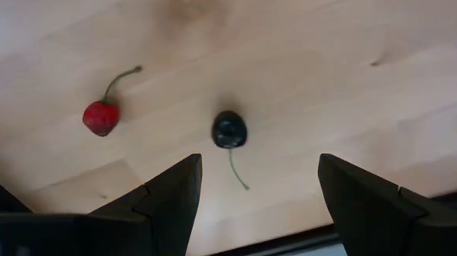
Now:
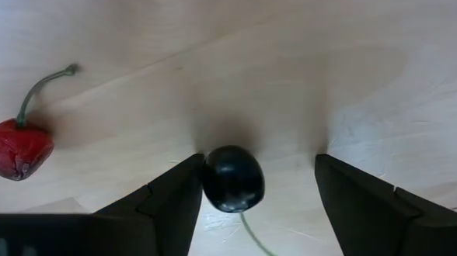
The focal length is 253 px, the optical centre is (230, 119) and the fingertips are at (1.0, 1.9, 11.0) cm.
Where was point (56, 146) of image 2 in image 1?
[122, 118]
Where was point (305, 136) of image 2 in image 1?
[268, 105]
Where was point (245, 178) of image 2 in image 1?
[234, 126]
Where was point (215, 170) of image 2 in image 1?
[219, 124]
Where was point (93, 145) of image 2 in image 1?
[144, 116]
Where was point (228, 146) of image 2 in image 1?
[226, 112]
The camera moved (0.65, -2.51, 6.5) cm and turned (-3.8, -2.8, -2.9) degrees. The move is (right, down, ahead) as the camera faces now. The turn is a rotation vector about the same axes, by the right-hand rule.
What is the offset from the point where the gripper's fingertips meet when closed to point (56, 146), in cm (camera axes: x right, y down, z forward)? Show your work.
Match in image 1: (122, 118)
Lens distortion: small
Without the rotation = (122, 118) rotated by (3.8, 2.8, 2.9) degrees = (137, 96)
Disparity in x = 137 - 56 = 81 px
Pixels from centre = 137 - 230 = -93 px
Depth = (focal length * move right - pixels from centre * move ahead) / disparity = (253 * 0.65 - (-93) * 6.5) / 81 = (164.45 - (-604.5)) / 81 = 768.95 / 81 = 9.5 cm
Right of the camera = (x - centre x) * depth / focal length = (56 - 230) * 9.5 / 253 = -6.5 cm
Down from the camera = (y - centre y) * depth / focal length = (146 - 119) * 9.5 / 253 = 1.0 cm
From the fingertips = (right, down, depth) - fingertips = (-6.5, 1.0, 9.5) - (1.0, 1.9, 11.0) = (-7.5, -0.9, -1.5) cm
Is that point where the fingertips would close? no
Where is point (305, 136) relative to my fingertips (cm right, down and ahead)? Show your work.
Match in image 1: (268, 105)
Lens distortion: small
Without the rotation = (268, 105) rotated by (3.8, 2.8, 2.9) degrees = (282, 90)
Disparity in y = 90 - 136 = -46 px
Pixels from centre = 90 - 119 = -29 px
Depth = (focal length * move down - pixels from centre * move ahead) / disparity = (253 * (-2.51) - (-29) * 6.5) / (-46) = (-635.03 - (-188.5)) / (-46) = -446.53 / (-46) = 9.7 cm
Right of the camera = (x - centre x) * depth / focal length = (305 - 230) * 9.7 / 253 = 2.9 cm
Down from the camera = (y - centre y) * depth / focal length = (136 - 119) * 9.7 / 253 = 0.7 cm
From the fingertips = (right, down, depth) - fingertips = (2.9, 0.7, 9.7) - (1.0, 1.9, 11.0) = (1.9, -1.2, -1.3) cm
Is that point where the fingertips would close? maybe
